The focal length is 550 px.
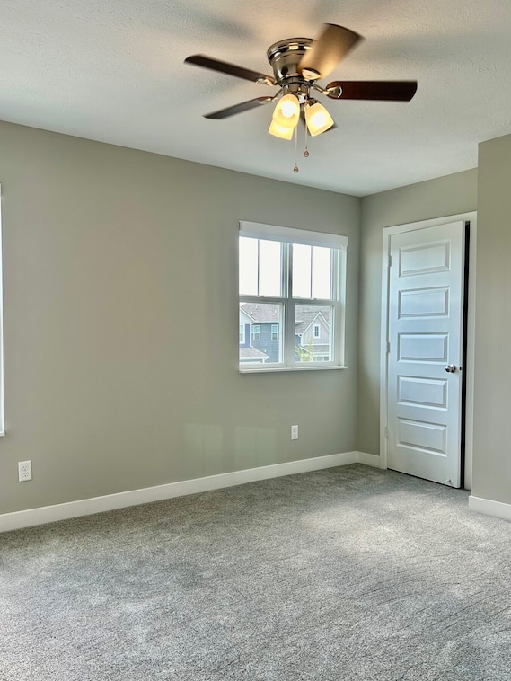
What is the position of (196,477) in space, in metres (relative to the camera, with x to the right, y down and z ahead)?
(-0.46, 1.05, 4.19)

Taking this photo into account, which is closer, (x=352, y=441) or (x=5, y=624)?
(x=5, y=624)

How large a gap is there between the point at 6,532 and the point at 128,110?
8.57ft

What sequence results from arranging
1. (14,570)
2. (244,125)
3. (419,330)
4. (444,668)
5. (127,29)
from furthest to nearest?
1. (419,330)
2. (244,125)
3. (14,570)
4. (127,29)
5. (444,668)

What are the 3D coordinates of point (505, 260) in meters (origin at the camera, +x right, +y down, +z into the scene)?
(1.64, -0.52, 3.58)

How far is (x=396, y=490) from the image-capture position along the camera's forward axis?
4.22 meters

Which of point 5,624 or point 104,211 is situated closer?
point 5,624

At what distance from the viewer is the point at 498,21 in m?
2.22

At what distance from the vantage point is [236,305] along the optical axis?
4403mm

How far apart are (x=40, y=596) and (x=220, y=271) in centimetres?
259

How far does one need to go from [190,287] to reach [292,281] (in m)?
1.02

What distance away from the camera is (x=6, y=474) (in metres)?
3.39

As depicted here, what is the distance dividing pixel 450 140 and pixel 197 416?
264cm

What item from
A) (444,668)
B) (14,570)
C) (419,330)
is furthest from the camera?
(419,330)

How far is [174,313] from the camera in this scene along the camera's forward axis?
4.08m

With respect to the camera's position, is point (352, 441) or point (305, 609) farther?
point (352, 441)

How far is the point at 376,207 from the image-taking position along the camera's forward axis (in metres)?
5.06

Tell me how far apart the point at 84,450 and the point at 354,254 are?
299 cm

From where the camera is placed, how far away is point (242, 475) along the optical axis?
442cm

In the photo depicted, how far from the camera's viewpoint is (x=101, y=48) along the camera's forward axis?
2.48 m

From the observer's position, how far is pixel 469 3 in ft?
6.91

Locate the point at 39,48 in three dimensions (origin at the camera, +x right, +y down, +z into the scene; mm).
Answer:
(-953, -1291, 2475)

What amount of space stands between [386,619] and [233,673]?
0.73 meters
